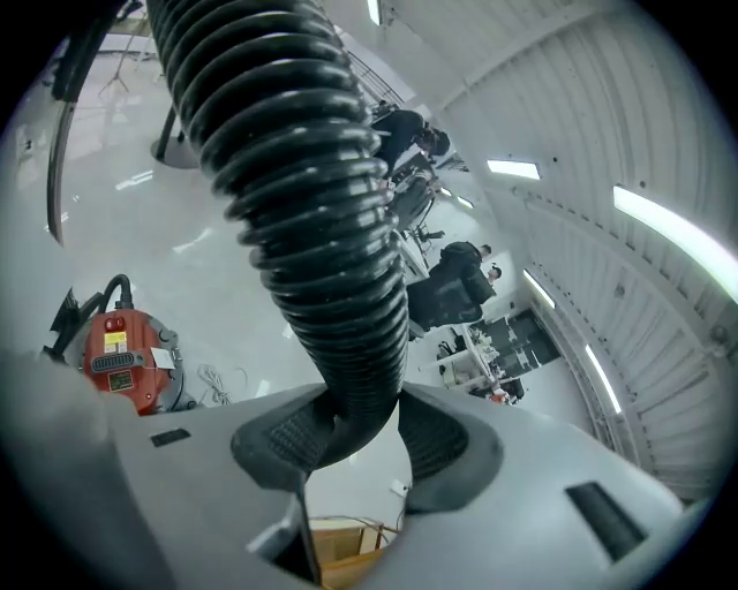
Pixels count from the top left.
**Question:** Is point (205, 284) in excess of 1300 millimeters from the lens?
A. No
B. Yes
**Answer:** A.

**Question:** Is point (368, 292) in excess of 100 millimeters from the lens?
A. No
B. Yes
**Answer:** A.

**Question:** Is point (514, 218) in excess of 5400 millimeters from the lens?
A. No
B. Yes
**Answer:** A.

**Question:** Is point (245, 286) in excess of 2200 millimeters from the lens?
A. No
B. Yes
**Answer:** A.

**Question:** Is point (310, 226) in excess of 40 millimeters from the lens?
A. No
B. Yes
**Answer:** B.

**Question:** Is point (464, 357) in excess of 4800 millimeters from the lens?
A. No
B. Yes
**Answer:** A.

